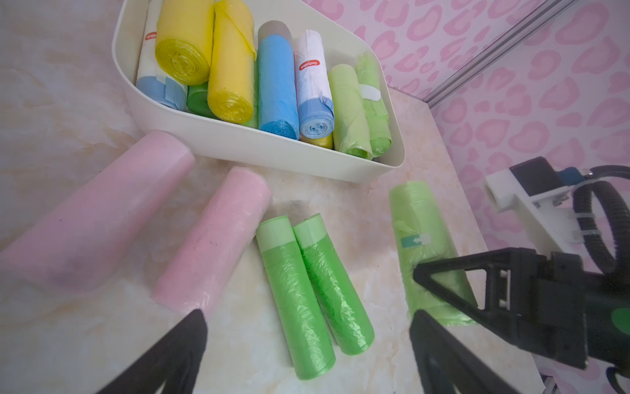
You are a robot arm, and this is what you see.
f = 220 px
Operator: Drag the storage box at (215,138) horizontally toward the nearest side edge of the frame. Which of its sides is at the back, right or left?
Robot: right
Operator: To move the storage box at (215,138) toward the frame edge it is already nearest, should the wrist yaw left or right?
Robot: right
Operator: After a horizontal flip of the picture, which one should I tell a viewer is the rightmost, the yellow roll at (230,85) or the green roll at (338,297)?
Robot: the yellow roll
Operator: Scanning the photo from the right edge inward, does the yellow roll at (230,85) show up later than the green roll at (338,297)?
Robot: yes
